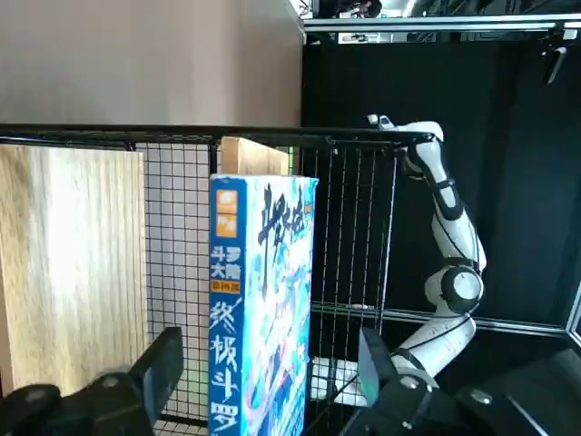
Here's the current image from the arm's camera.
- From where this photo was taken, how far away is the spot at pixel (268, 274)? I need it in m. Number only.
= 0.165
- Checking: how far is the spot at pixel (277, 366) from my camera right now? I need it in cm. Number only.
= 19.4
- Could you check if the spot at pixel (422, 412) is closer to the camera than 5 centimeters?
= Nope
